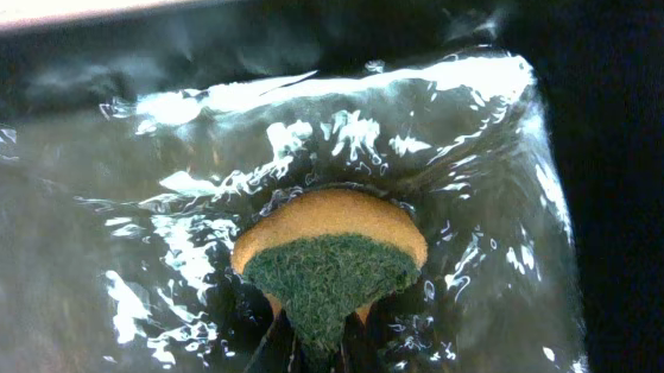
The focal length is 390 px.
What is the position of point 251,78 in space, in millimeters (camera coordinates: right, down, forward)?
(-22, -30, 105)

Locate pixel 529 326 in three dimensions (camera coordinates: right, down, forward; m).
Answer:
(0.054, 0.038, 0.108)

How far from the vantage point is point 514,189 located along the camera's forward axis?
10.7 cm

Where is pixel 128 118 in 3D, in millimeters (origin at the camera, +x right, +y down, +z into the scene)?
(-57, -19, 105)

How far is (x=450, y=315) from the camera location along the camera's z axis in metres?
0.11

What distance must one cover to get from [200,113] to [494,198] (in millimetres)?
84

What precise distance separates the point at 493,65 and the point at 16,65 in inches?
4.61

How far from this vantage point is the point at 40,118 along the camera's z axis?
0.344 feet

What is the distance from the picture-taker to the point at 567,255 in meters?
0.10

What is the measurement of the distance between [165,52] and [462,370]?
4.45 inches

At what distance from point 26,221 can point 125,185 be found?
0.03m

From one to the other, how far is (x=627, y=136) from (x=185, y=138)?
105 millimetres

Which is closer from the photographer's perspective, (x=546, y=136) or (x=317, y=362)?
(x=317, y=362)

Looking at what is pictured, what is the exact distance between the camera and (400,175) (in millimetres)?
106

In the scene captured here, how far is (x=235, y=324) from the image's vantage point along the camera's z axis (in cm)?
10.6

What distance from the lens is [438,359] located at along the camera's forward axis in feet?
0.35

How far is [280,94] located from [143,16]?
0.131 feet

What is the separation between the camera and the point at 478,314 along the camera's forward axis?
108mm

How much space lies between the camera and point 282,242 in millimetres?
82

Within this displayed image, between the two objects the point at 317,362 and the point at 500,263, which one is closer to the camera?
the point at 317,362

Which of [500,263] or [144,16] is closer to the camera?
[144,16]
